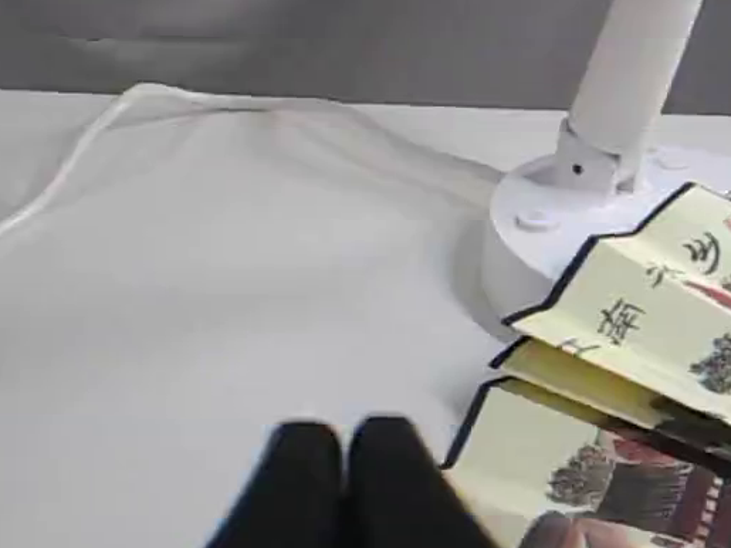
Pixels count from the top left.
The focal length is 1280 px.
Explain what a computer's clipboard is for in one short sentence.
It temporarily holds copied or cut data so that it can be pasted elsewhere.
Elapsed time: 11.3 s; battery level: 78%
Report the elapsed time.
11.3 s
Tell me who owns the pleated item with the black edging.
Can't tell from the photo.
what depth is the lamp at [642, 36] at
Use centimeters. Roughly is fine.
I'd estimate 49 centimeters.
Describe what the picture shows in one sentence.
A dark two-fingered gripper is over a white surface, with a cream pleated item bearing dark writing and pictures at the right, in front of a round white base with a post, and a white cord running along the back.
how about the surface at [603, 152], is it farther than 70 centimeters from the camera
True or false?
false
What's the range from the camera to the surface at [402, 303]? Use centimeters. Roughly is fine.
It's 51 centimeters away.
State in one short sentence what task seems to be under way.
The gripper seems to be handling or approaching a pleated, illustrated paper item, though the exact goal isn't clear.
